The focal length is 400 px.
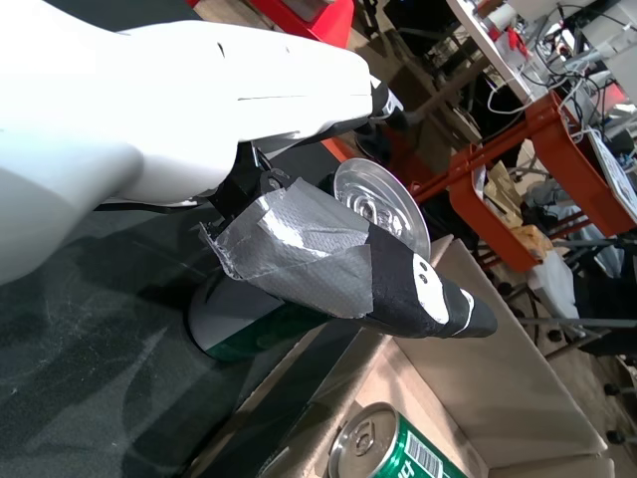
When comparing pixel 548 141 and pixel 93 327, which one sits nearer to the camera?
pixel 93 327

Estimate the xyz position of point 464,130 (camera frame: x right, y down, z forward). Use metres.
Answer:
(1.085, -0.859, 3.123)

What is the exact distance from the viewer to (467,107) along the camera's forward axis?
130.51 inches

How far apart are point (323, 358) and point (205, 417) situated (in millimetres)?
70

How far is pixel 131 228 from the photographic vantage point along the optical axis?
0.222m

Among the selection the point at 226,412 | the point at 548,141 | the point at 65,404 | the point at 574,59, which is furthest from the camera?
the point at 574,59

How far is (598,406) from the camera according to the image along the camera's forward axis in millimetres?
2276

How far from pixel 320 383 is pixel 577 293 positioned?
1788 mm

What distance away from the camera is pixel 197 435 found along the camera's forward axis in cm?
19.6

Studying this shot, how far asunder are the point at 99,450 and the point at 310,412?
9.6 cm

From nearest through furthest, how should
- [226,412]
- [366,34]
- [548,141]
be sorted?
[226,412] → [548,141] → [366,34]

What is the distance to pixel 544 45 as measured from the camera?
1.484 meters

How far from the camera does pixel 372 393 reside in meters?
0.273

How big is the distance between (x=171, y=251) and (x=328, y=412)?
14.1 centimetres

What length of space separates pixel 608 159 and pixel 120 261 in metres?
1.399

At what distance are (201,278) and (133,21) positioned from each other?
0.211 metres

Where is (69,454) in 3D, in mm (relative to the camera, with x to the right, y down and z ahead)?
(-107, 89, 162)

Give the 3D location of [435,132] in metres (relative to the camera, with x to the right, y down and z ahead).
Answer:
(0.737, -0.726, 2.694)

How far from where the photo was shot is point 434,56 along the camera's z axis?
3.354 m

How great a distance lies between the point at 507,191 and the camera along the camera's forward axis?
141.6 cm

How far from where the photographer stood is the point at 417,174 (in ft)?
7.348

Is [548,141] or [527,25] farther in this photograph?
[527,25]

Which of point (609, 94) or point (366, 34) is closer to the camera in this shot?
point (609, 94)
